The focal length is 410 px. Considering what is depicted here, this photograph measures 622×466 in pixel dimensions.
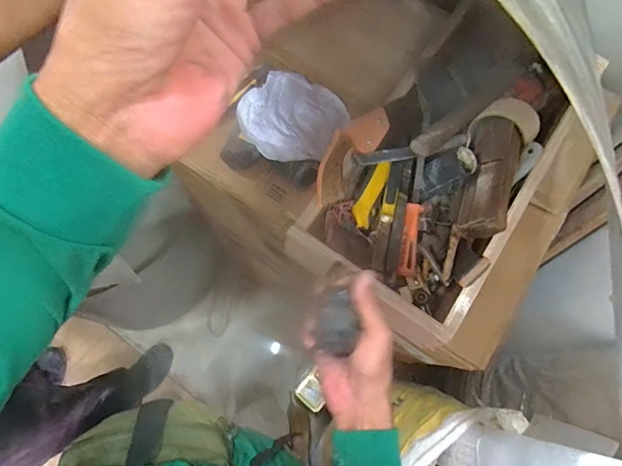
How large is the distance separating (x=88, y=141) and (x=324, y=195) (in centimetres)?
39.5

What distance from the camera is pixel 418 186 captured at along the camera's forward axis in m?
0.611

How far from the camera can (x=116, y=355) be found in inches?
54.61

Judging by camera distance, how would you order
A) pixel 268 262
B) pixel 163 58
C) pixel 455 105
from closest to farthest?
pixel 163 58 → pixel 455 105 → pixel 268 262

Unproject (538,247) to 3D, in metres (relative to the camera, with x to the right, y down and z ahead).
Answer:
(0.359, 0.022, 0.679)

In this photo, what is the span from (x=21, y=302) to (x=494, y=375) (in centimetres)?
95.6

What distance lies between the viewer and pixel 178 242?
4.654ft

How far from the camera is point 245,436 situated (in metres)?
0.560

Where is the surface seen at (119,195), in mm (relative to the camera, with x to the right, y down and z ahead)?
(-91, -18, 189)

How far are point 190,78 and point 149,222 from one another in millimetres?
1312

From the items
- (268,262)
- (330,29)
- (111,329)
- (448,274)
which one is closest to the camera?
(448,274)

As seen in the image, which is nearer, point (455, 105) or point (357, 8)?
point (455, 105)

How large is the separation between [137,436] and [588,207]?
75.0 cm

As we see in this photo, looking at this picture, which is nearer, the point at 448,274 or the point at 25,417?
the point at 448,274

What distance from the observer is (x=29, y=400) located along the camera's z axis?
74.3 cm

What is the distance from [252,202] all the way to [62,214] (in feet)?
1.737

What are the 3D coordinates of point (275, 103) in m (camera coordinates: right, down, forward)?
(-0.059, -0.211, 0.659)

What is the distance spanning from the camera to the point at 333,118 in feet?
2.392

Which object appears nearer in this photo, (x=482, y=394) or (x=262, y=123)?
(x=262, y=123)

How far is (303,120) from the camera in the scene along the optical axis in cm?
68.6

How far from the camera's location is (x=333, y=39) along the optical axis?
80.8cm

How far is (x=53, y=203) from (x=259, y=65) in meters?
0.676

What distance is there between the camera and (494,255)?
1.856 feet
